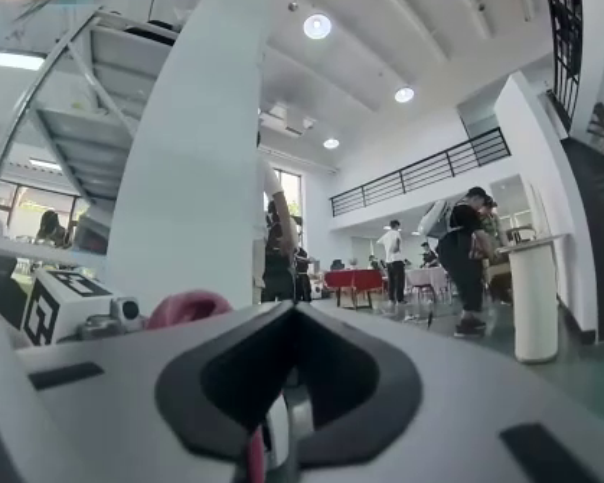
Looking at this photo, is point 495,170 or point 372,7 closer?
point 372,7

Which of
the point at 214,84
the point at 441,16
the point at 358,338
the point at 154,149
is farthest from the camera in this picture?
the point at 441,16

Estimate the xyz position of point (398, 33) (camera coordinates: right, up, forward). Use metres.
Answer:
(2.067, 4.267, 3.053)

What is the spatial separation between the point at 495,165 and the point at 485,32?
10.319 feet

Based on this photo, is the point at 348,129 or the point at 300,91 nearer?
the point at 300,91

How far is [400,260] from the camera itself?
371.1cm

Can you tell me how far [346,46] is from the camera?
3.47 meters

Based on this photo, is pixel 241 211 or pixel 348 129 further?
pixel 348 129

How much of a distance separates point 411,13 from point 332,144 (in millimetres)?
4256

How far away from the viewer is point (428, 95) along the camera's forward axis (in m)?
4.42

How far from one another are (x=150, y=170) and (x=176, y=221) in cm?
9.9

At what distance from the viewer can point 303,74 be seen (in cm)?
422.9

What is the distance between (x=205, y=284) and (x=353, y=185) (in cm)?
678.9

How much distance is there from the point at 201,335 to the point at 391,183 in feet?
20.76

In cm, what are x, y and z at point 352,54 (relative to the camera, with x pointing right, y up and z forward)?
(112.6, 409.1, 364.0)

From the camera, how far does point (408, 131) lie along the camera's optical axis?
5122mm

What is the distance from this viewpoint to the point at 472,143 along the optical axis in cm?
393.5

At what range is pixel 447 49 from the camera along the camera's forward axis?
3241mm

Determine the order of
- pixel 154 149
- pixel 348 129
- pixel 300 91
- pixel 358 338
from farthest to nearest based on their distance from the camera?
pixel 348 129, pixel 300 91, pixel 154 149, pixel 358 338

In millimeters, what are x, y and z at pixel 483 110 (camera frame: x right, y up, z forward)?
(4351, 2900, 3609)

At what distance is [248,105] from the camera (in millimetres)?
454

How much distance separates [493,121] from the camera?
348.2 cm

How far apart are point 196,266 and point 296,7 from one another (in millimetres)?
4803
